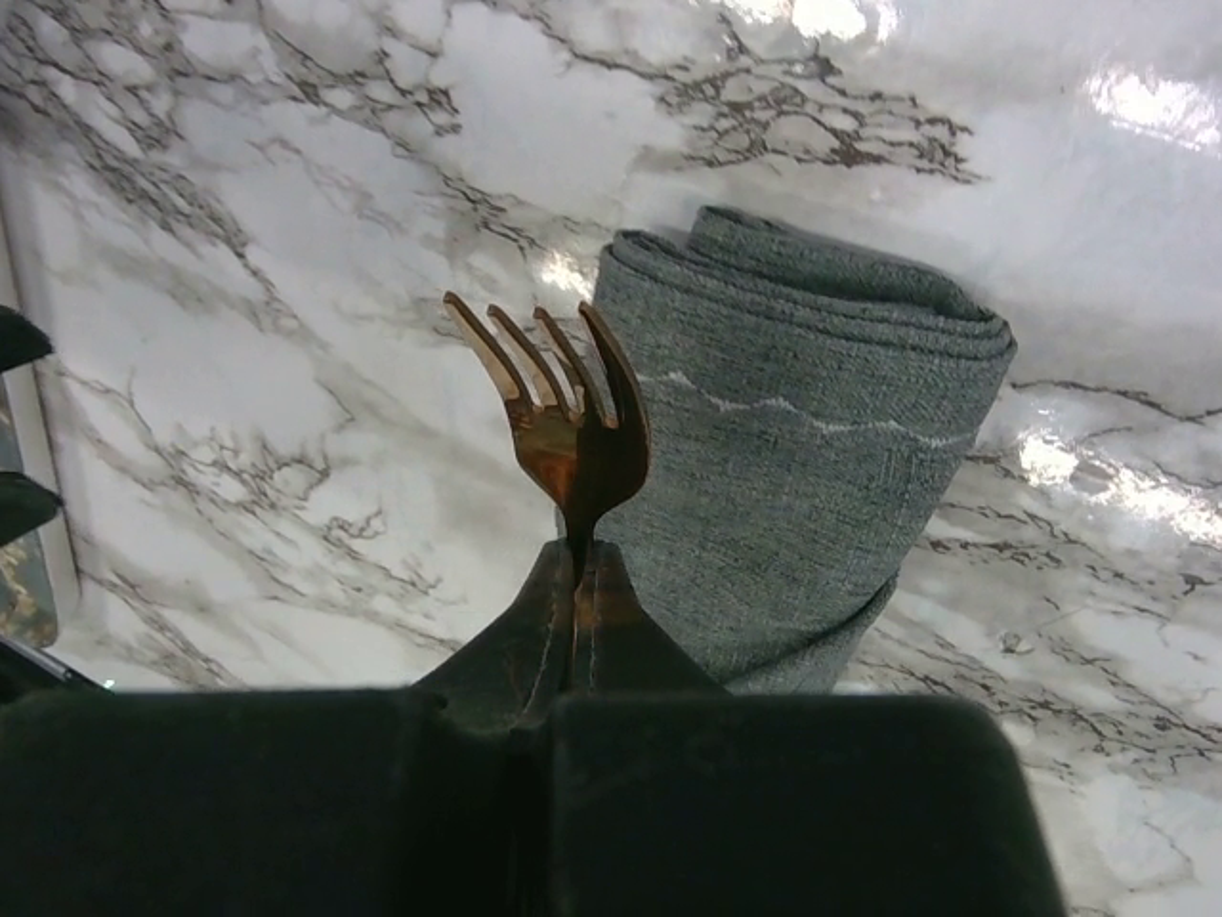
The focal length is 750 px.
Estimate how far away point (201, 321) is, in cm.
25.7
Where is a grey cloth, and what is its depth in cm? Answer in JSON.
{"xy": [821, 373], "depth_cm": 15.3}
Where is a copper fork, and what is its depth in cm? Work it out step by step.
Location: (579, 449)
Edges: (513, 436), (635, 379)
Apparent size = √((635 − 513)² + (436 − 379)²) = 135 px
Real size ≈ 2.3 cm
Distance = focal length × real size ÷ apparent size = 750 × 2.3 ÷ 135 = 12.8 cm
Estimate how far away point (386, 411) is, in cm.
24.3
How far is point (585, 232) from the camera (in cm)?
19.0
